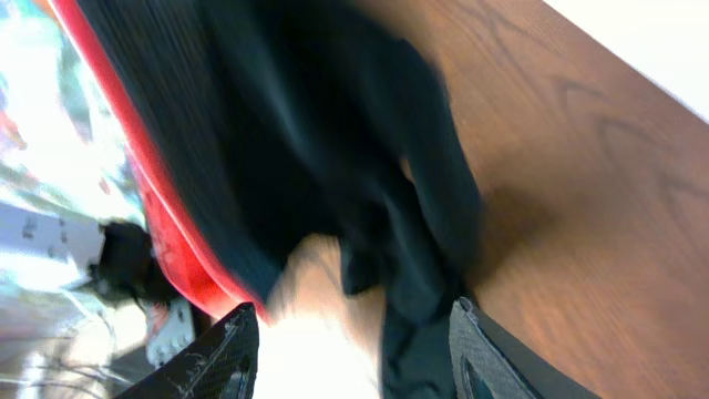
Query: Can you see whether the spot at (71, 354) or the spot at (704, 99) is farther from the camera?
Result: spot at (71, 354)
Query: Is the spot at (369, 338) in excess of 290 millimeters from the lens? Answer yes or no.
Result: yes
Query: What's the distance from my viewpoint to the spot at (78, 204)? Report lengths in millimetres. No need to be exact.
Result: 1035
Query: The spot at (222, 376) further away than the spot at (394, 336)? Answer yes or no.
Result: no
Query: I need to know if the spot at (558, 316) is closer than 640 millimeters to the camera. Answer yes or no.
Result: yes
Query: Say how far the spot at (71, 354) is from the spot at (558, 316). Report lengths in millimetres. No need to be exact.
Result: 1536
